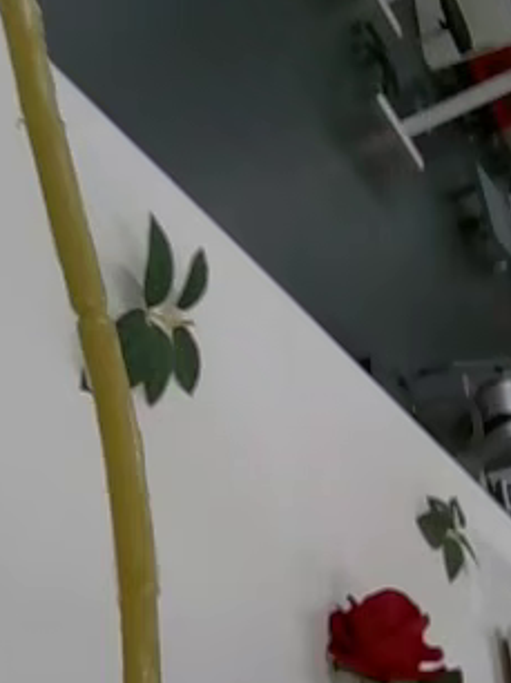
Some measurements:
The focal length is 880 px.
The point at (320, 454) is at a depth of 0.75 m.
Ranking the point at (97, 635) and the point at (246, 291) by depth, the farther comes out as the point at (246, 291).
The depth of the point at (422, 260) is 4.63 m.
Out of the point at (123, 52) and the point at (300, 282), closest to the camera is the point at (123, 52).
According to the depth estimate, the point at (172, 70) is 2.74 m from the camera.
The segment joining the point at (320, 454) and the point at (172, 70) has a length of 2.20 m.
